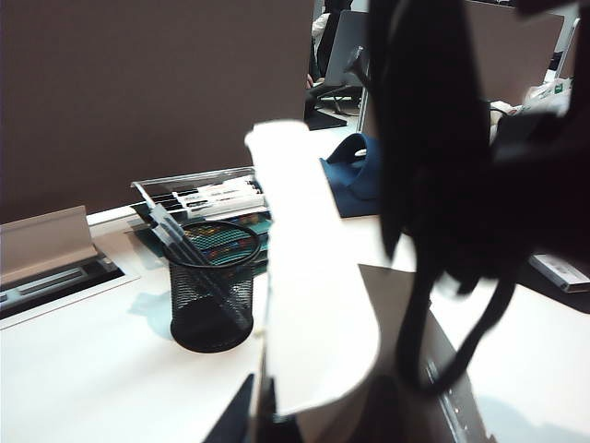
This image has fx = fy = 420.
[request] Tell me the distance from the viewpoint to the spot at pixel (336, 144).
[reply] 1026 mm.
[request] what is distance of the spot at pixel (222, 221) to the camera
[reply] 521 mm.
[request] The spot at pixel (75, 22) from the spot at pixel (120, 185), distance?
[reply] 209 mm.
[request] Check which of the spot at pixel (206, 397) and the spot at pixel (341, 160) is farther from the camera.
[reply] The spot at pixel (341, 160).
[request] Need depth of the spot at pixel (90, 217) from the camera.
[reply] 608 mm.
[request] Estimate how far from the lens the spot at pixel (75, 22) is.
[reply] 472 mm.
[request] The spot at pixel (120, 185) is how far from the camera?
[reply] 590 mm.
